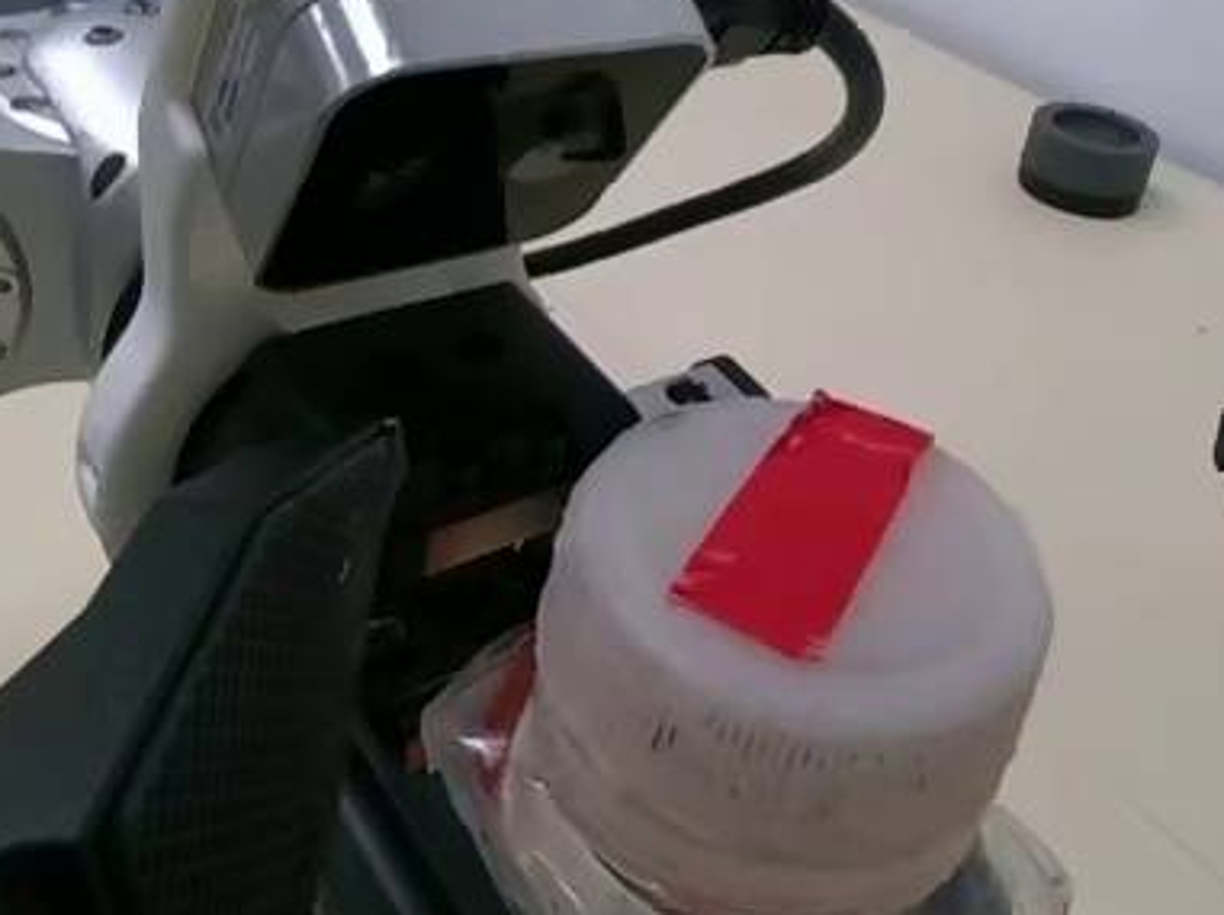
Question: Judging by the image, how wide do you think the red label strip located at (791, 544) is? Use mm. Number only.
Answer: 11

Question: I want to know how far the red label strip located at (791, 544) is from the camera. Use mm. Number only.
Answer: 95

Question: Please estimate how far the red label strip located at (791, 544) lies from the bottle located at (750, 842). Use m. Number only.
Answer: 0.021

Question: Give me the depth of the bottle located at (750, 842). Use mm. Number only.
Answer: 90

